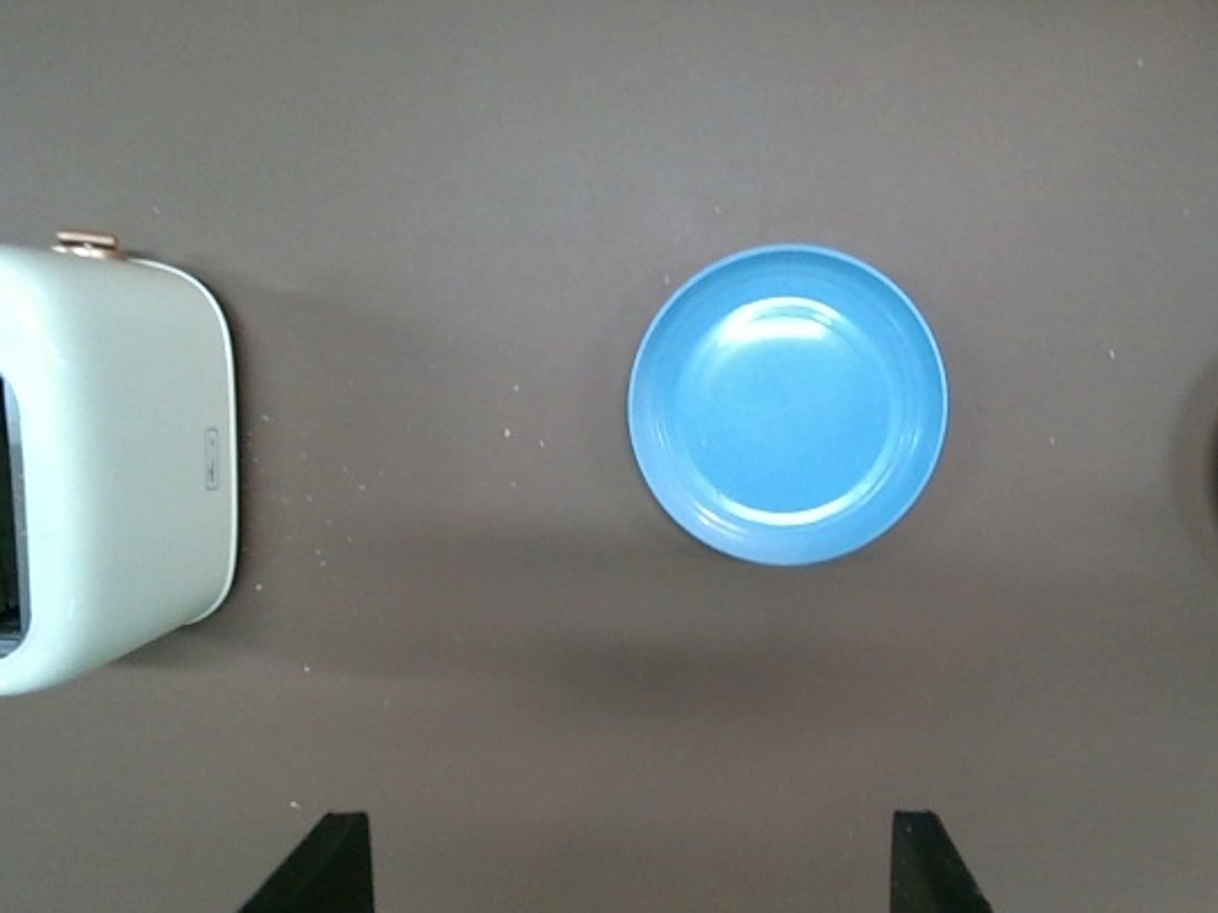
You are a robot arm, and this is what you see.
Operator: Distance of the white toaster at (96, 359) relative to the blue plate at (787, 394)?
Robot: ~0.380m
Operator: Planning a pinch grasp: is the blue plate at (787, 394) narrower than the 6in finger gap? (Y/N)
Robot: N
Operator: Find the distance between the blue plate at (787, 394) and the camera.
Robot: ~0.566m
